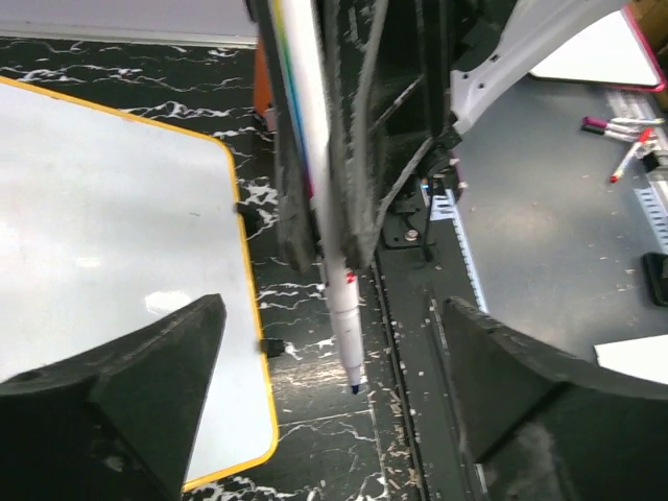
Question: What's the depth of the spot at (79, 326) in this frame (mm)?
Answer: That's 307mm.

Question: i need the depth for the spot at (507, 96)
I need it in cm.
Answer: It's about 67.3cm away.

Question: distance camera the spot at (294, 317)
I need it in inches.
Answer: Maybe 18.0in.

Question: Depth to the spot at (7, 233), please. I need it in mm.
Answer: Roughly 296mm from the viewpoint.

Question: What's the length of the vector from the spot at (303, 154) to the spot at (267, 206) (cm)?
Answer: Straight line: 40.4cm.

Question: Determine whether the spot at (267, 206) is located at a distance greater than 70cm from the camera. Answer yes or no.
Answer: No

